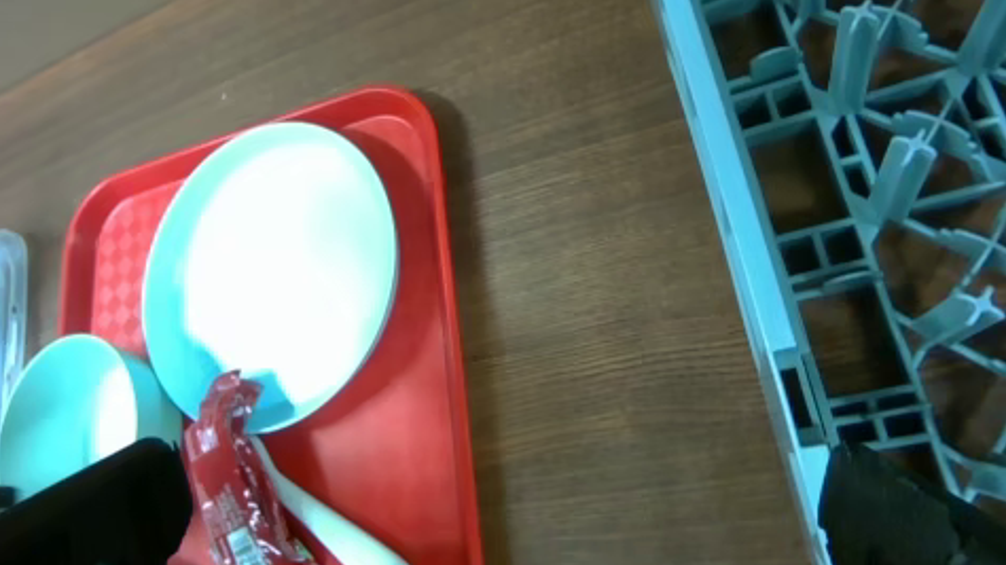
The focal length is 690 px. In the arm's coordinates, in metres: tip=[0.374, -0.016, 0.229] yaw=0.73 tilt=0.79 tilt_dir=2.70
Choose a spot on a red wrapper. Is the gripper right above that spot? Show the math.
Red wrapper: pixel (263, 561)
Going straight down, the gripper lands at: (692, 442)
Offset right in the image: about -0.217 m
Offset up in the image: about -0.064 m
Image right, in the arm's axes = (cos(yaw), sin(yaw)) = (cos(0.73), sin(0.73)) = (0.745, 0.667)
Image up, in the arm's axes = (-sin(yaw), cos(yaw)) = (-0.667, 0.745)
Move = offset right * image right + offset up * image up = -0.217 * (0.745, 0.667) + (-0.064) * (-0.667, 0.745) = (-0.119, -0.192) m
Goal = tip + move = (0.374, -0.016) + (-0.119, -0.192) = (0.255, -0.208) m
Distance to move = sqrt((-0.119)^2 + (-0.192)^2) = 0.226 m
Lined up (within 0.02 m)? 0.226 >= 0.02, so no
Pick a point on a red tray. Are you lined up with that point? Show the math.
Red tray: pixel (375, 456)
Going straight down, the gripper lands at: (692, 442)
Offset right in the image: about -0.164 m
Offset up in the image: about -0.010 m
Image right, in the arm's axes = (cos(yaw), sin(yaw)) = (cos(0.73), sin(0.73)) = (0.745, 0.667)
Image up, in the arm's axes = (-sin(yaw), cos(yaw)) = (-0.667, 0.745)
Move = offset right * image right + offset up * image up = -0.164 * (0.745, 0.667) + (-0.010) * (-0.667, 0.745) = (-0.116, -0.117) m
Goal = tip + move = (0.374, -0.016) + (-0.116, -0.117) = (0.258, -0.133) m
Distance to move = sqrt((-0.116)^2 + (-0.117)^2) = 0.165 m
Lined up (within 0.02 m)? 0.165 >= 0.02, so no
